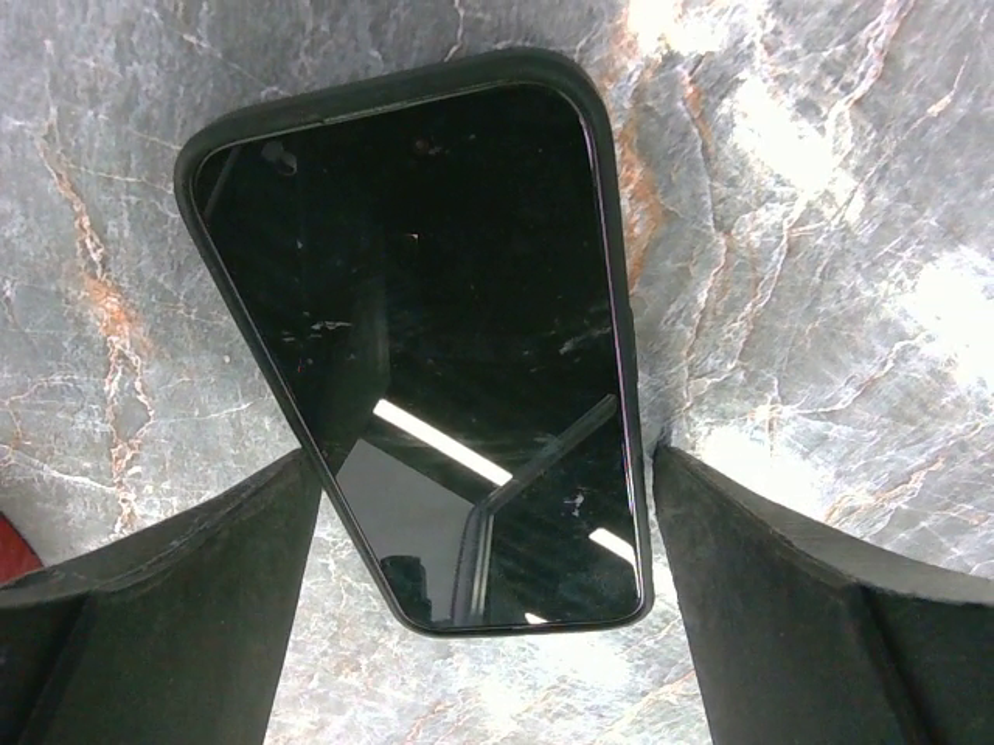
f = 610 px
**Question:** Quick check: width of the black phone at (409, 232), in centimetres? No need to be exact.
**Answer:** roughly 8 centimetres

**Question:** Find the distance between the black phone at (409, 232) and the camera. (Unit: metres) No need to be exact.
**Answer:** It's about 0.11 metres away.

